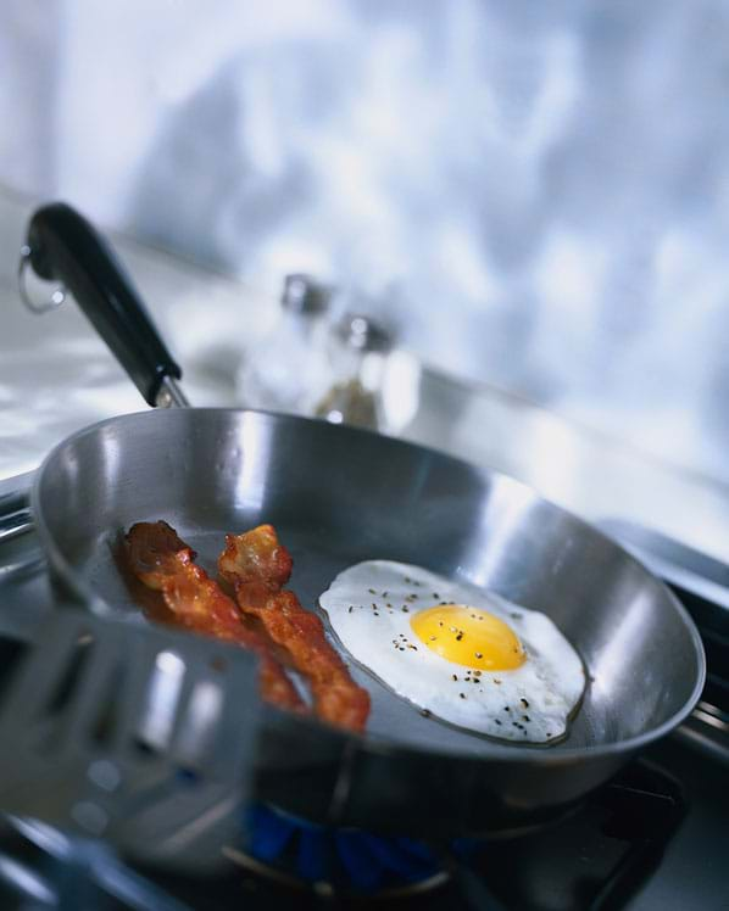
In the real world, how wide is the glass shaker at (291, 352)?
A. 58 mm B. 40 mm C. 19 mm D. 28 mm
B. 40 mm
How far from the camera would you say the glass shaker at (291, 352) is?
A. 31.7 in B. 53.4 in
A. 31.7 in
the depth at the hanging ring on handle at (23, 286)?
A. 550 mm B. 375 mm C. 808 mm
C. 808 mm
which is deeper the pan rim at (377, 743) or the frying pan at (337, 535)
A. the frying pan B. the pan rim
A. the frying pan
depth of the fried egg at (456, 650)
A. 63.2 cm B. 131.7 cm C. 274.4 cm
A. 63.2 cm
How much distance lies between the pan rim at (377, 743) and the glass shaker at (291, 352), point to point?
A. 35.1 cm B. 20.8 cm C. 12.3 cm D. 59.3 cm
A. 35.1 cm
